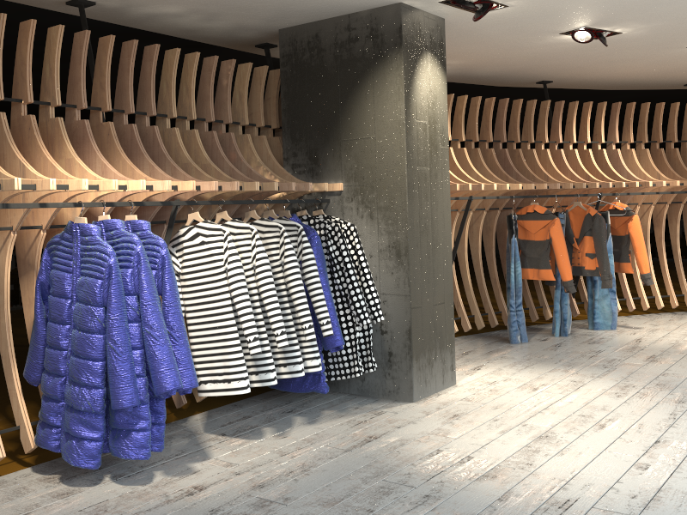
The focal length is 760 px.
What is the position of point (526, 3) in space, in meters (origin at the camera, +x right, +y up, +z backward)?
(1.30, 1.80, -5.35)

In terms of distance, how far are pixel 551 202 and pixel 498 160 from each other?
783mm

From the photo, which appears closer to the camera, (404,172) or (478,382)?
(404,172)

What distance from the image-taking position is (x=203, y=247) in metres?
4.49

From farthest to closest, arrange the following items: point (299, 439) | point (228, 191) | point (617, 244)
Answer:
point (617, 244) > point (228, 191) > point (299, 439)

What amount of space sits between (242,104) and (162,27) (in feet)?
2.70

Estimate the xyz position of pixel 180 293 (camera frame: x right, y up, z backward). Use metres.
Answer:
(-1.00, -0.22, -4.66)

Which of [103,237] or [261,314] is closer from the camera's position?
[103,237]

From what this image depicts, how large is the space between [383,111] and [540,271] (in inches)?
122

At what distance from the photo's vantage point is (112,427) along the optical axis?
3.93 meters

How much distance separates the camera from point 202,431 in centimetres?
480

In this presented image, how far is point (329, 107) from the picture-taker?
18.4 feet

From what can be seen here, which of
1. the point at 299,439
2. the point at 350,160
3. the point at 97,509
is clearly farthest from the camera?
the point at 350,160

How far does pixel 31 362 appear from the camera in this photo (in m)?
4.15

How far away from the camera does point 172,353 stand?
152 inches

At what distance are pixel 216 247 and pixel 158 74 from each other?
4433 mm

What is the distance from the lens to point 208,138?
5543 mm

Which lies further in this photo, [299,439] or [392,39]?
[392,39]

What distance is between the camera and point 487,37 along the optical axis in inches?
251

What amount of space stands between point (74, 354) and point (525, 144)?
19.9 feet

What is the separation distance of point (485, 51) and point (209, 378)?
4170 millimetres

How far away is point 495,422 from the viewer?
4.81 meters

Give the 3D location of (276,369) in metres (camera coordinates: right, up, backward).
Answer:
(-0.42, -0.71, -4.87)
